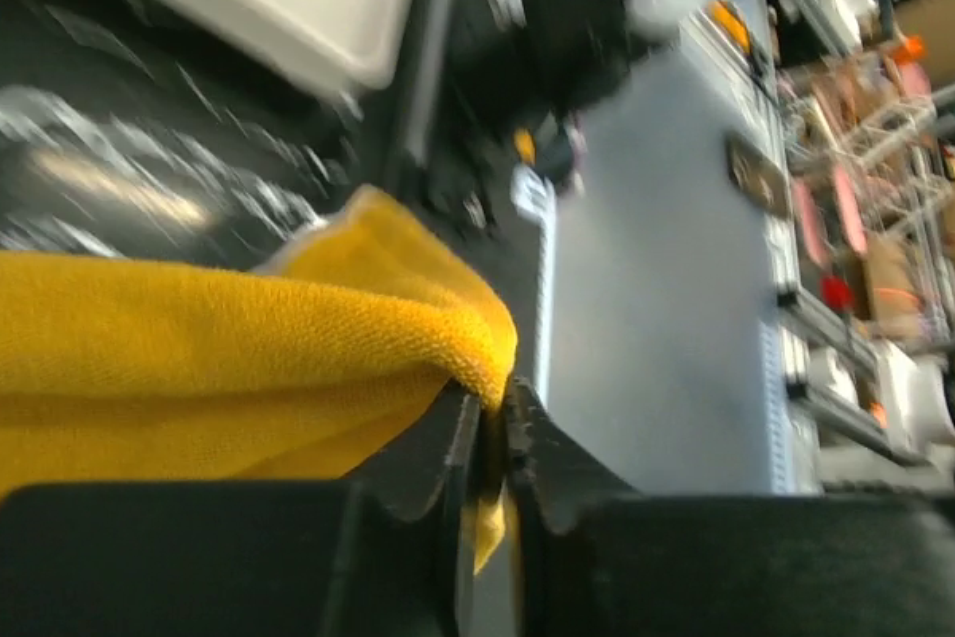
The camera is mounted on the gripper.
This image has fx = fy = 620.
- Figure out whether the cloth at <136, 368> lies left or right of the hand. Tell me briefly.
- left
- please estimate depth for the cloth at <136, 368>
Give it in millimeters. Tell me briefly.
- 142 millimetres.
